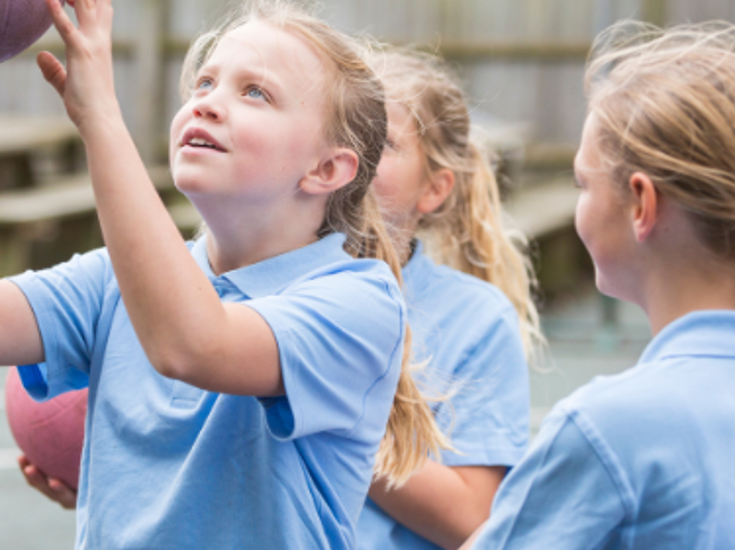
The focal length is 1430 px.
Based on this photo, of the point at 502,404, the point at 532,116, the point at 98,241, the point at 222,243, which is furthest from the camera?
the point at 532,116

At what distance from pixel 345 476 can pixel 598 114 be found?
1.82 ft

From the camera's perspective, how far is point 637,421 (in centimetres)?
157

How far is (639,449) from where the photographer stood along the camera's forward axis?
5.11ft

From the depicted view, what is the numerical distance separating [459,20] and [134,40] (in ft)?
8.99

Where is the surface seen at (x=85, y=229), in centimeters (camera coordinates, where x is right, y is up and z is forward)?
(-202, 32, 1018)

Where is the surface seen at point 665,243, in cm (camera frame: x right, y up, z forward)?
(36, 4, 174)

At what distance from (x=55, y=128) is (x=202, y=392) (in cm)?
972

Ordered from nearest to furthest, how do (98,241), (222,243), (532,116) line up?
(222,243) < (98,241) < (532,116)

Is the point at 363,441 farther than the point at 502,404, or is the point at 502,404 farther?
the point at 502,404

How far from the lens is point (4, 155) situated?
10.6 meters

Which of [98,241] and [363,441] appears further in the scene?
[98,241]

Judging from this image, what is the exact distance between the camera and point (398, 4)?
12.0 m

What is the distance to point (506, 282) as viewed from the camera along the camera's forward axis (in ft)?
8.97

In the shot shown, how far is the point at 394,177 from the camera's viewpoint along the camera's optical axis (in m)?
2.42

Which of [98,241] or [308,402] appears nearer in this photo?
[308,402]

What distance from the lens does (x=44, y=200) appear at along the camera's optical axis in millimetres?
9563

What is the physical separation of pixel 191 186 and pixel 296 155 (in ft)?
0.52

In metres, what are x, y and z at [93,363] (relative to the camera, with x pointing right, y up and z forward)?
(-0.37, -0.12, 1.92)

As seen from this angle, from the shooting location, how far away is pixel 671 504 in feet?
5.14

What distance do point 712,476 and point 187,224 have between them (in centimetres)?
800

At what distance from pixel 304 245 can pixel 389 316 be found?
180mm

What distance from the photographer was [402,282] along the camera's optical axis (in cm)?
223
